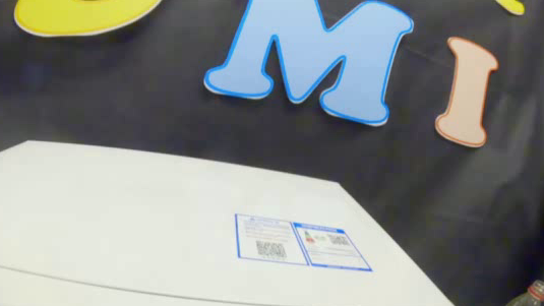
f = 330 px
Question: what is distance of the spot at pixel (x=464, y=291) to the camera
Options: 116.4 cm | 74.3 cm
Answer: 74.3 cm

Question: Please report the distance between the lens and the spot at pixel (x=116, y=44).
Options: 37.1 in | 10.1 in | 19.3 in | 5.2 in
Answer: 19.3 in

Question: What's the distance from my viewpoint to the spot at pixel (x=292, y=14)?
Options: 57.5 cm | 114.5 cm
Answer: 57.5 cm

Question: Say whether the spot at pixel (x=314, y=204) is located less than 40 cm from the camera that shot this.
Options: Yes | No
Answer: Yes

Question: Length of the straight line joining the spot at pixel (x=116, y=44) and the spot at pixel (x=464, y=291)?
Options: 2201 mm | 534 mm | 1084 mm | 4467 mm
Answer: 1084 mm

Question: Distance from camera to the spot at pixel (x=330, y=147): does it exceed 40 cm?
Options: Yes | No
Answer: Yes

